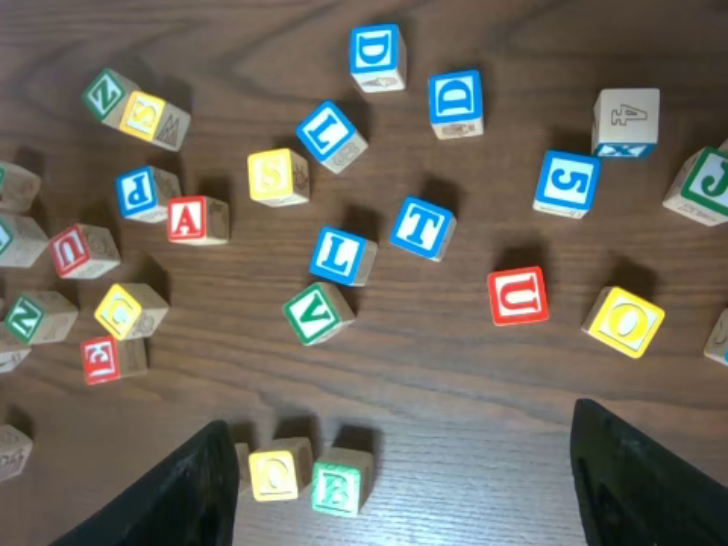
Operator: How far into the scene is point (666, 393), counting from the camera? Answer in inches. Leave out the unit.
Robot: 10.8
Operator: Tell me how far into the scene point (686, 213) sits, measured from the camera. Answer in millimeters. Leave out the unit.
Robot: 273
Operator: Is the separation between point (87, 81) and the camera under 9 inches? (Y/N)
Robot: N
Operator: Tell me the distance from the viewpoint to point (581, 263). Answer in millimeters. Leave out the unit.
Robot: 291
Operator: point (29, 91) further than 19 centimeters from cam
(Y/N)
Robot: Y
